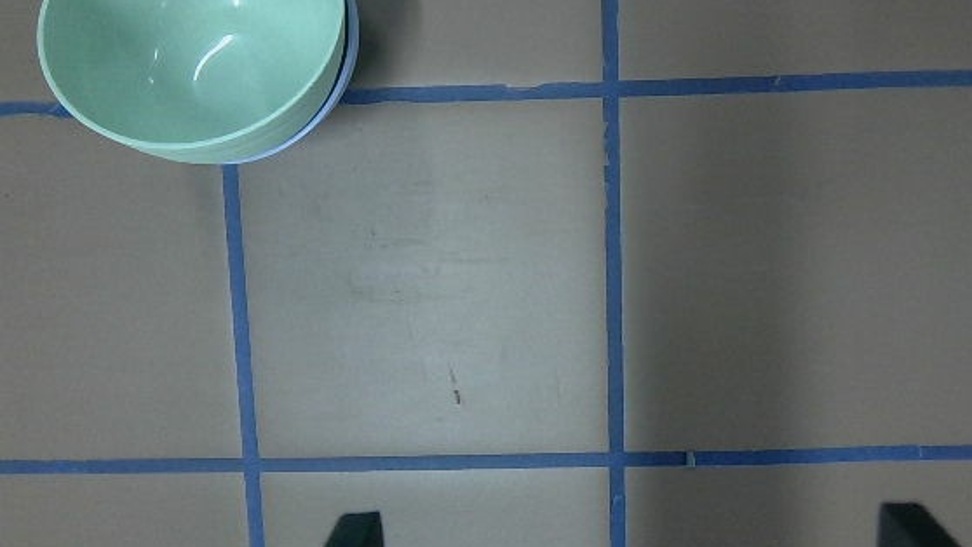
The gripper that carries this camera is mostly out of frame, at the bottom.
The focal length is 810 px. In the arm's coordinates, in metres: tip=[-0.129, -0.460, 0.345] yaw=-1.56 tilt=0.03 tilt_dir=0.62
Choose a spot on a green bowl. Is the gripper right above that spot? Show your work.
Green bowl: at (192, 20)
Where the gripper would land: (597, 279)
Gap right in the picture ≈ -0.236 m
Gap up in the picture ≈ 0.164 m
Picture right, in the arm's axes = (cos(yaw), sin(yaw)) = (cos(-1.56), sin(-1.56)) = (0.011, -1.000)
Picture up, in the arm's axes = (-sin(yaw), cos(yaw)) = (1.000, 0.011)
Move = gap right × picture right + gap up × picture up = -0.236 × (0.011, -1.000) + 0.164 × (1.000, 0.011) = (0.161, 0.238) m
Target = tip + move = (-0.129, -0.460) + (0.161, 0.238) = (0.032, -0.222) m
Length of the move = √(0.161² + 0.238²) = 0.287 m
Lined up (within 0.02 m)? 0.287 ≥ 0.02, so no
